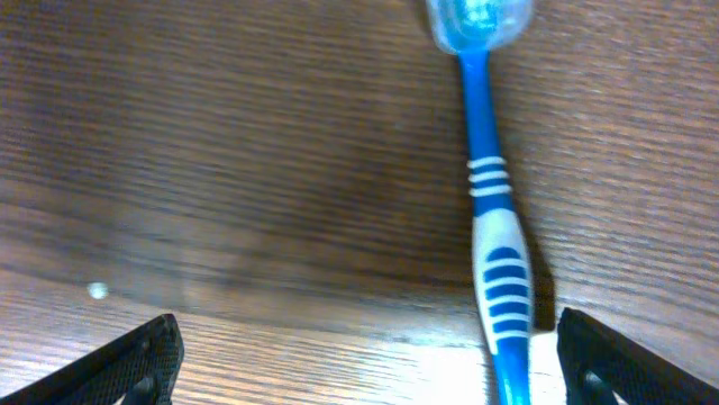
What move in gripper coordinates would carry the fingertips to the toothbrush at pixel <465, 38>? Right 1.0 inches, up 2.8 inches and forward 0.6 inches
